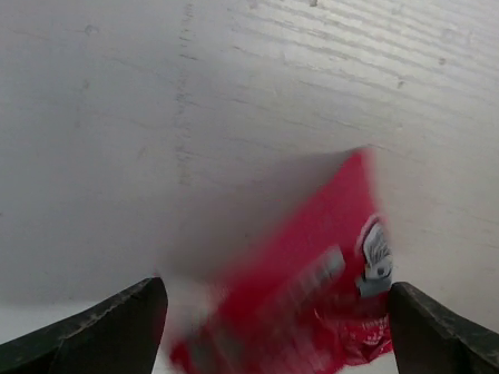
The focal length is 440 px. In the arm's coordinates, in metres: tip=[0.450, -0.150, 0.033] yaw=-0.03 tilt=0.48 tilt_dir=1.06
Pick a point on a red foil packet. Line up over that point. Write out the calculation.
Red foil packet: pixel (300, 315)
Spot straight below the gripper: (274, 290)
Gap right in the image ≈ 0.004 m
Gap up in the image ≈ 0.004 m
Image right, in the arm's axes = (cos(yaw), sin(yaw)) = (cos(-0.03), sin(-0.03)) = (1.000, -0.030)
Image up, in the arm's axes = (-sin(yaw), cos(yaw)) = (0.030, 1.000)
Move = gap right × image right + gap up × image up = 0.004 × (1.000, -0.030) + 0.004 × (0.030, 1.000) = (0.004, 0.004) m
Target = tip + move = (0.450, -0.150) + (0.004, 0.004) = (0.454, -0.146) m
Distance to move = √(0.004² + 0.004²) = 0.006 m
Lined up to begin with (within 0.02 m)? 0.006 < 0.02, so yes
